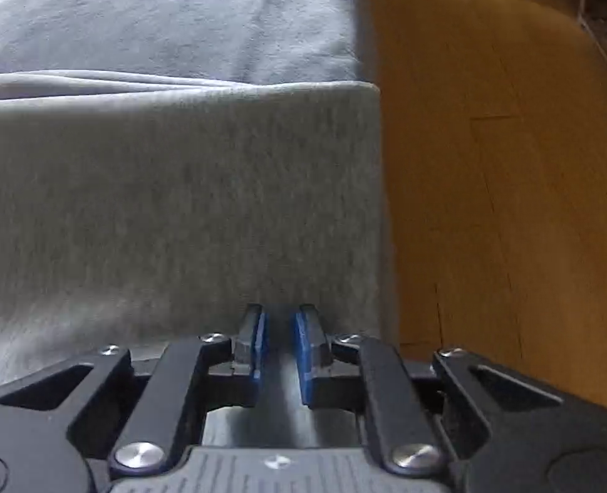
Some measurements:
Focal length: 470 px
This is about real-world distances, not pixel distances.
Euclidean distance point x=17, y=217 to point x=335, y=223: 0.123 m
Euclidean distance point x=430, y=57 to point x=453, y=312: 0.662 m
Euclidean distance point x=463, y=58 to point x=277, y=196: 1.078 m
point x=453, y=312 camera distance: 0.740 m
camera range gap point x=430, y=57 over point x=335, y=223: 0.911 m
viewer distance to point x=463, y=58: 1.043 m
point x=17, y=217 camera depth: 0.159 m
point x=277, y=196 camera depth: 0.149 m
